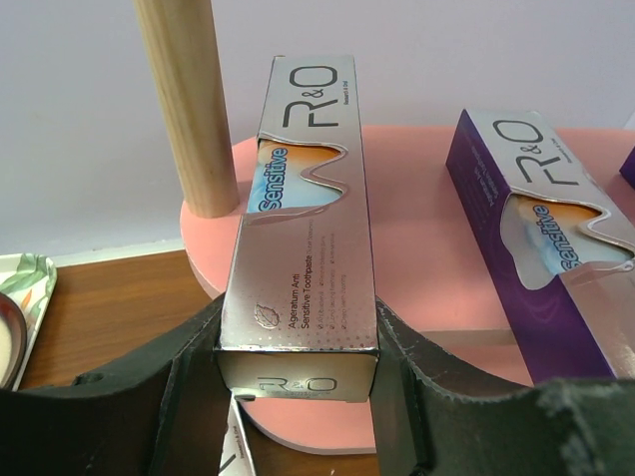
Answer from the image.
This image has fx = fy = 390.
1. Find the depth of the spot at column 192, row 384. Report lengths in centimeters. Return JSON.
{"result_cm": 9}
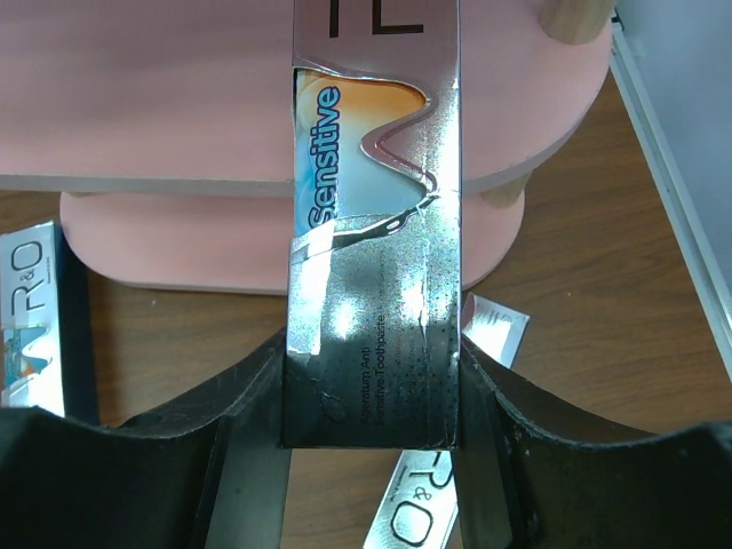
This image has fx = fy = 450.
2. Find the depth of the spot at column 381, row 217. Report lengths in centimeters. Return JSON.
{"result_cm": 12}
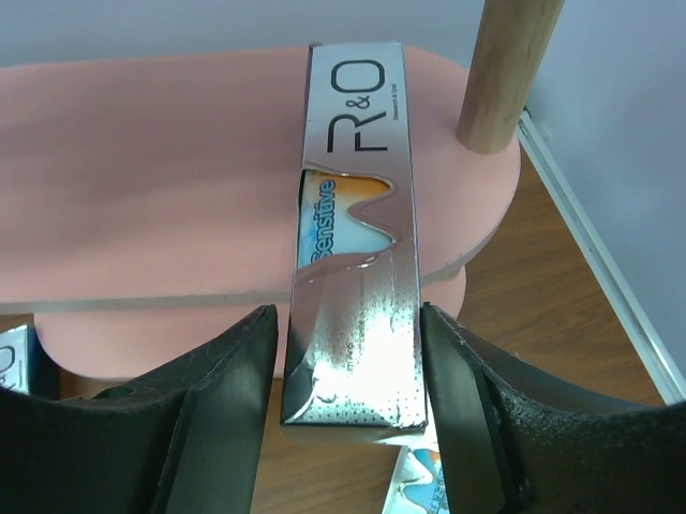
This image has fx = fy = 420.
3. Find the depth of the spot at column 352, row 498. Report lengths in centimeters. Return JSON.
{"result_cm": 32}
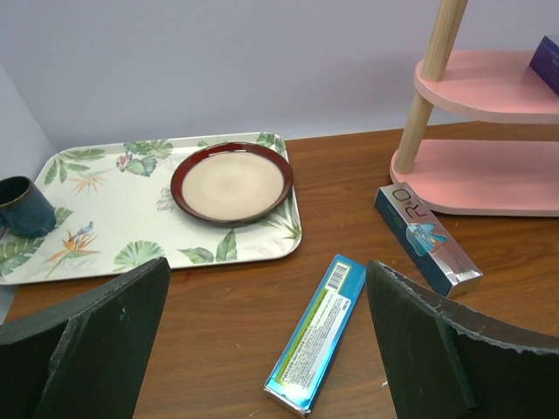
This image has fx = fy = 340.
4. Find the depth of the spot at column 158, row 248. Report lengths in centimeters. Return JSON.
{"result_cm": 50}
